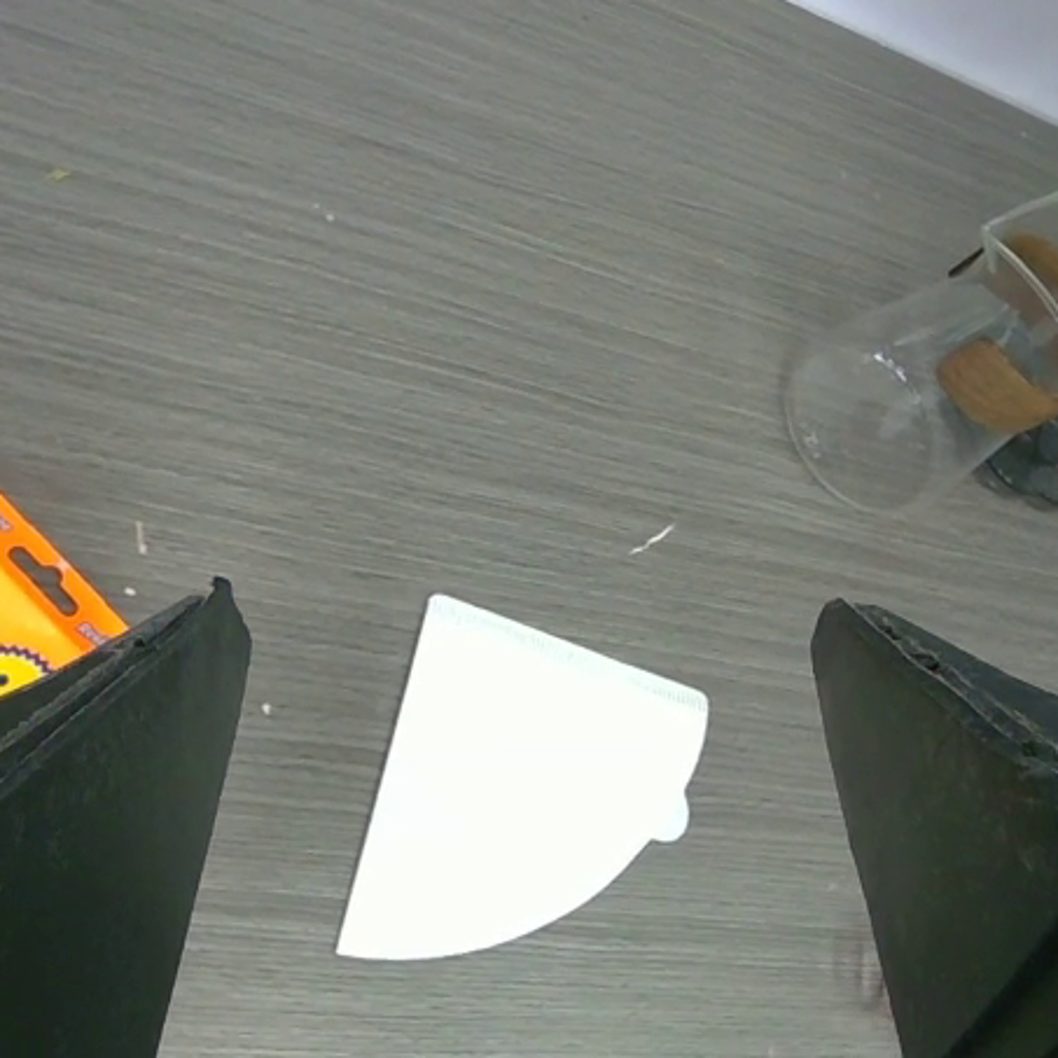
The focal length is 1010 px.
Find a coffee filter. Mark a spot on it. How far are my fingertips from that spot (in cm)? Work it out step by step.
Where the fingertips would meet: at (534, 624), depth ≈ 14.9 cm
Coffee filter: at (512, 790), depth ≈ 34.2 cm
Ahead = object depth - fingertip depth = 34.2 - 14.9 = 19.3 cm
Right of the fingertips ≈ -1.2 cm
Down from the fingertips ≈ 8.0 cm
Total distance = sqrt(ahead^2 + right^2 + down^2) = sqrt(19.3^2 + (-1.2)^2 + 8.0^2) = 20.9 cm
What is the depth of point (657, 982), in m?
0.340
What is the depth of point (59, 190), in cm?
34.8
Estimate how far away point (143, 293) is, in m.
0.348
